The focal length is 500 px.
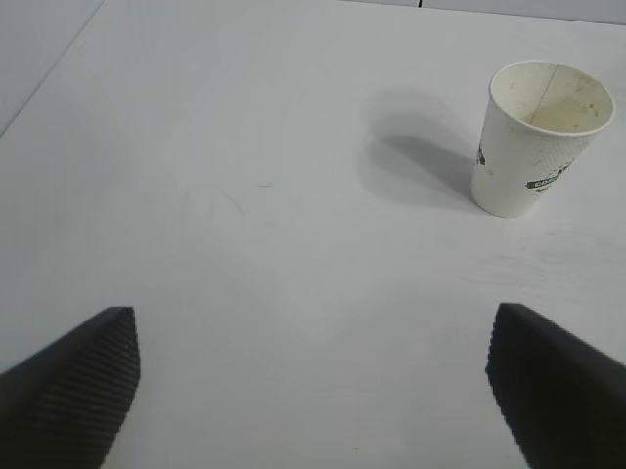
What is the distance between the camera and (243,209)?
448mm

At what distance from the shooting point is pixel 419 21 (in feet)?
2.141

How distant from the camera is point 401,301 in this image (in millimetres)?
388

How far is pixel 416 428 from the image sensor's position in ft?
1.081

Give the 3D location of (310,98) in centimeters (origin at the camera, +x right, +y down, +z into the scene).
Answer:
(-1.0, -13.4, 55.2)

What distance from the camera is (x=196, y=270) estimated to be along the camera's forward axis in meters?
0.406

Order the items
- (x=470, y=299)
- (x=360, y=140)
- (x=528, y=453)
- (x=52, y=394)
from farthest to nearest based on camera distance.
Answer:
1. (x=360, y=140)
2. (x=470, y=299)
3. (x=528, y=453)
4. (x=52, y=394)

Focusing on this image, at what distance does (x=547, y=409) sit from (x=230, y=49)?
586 mm

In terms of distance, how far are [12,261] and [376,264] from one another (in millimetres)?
294

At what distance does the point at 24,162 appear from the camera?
1.582 feet

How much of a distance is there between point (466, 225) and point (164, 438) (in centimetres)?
28.6

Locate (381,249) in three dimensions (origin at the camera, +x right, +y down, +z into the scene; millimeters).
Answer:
(52, 24, 420)

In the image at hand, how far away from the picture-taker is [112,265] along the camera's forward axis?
0.409 m

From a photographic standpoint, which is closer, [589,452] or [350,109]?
[589,452]

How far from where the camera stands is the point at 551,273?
404 millimetres

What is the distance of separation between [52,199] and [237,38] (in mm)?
302

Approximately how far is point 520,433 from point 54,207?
440mm

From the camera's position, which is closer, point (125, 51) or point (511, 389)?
point (511, 389)

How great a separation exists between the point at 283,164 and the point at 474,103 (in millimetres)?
224

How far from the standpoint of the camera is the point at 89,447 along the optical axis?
0.325ft

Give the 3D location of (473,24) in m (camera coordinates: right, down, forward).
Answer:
(0.198, -0.250, 0.649)

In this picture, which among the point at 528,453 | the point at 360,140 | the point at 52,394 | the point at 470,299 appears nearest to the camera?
the point at 52,394

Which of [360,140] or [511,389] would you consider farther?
[360,140]
